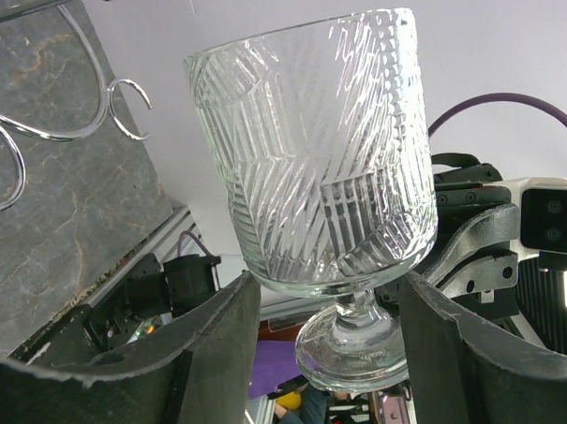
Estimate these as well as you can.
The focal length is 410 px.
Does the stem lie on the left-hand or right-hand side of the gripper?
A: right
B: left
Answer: A
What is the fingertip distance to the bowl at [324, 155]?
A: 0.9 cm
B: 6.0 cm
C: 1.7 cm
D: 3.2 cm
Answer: B
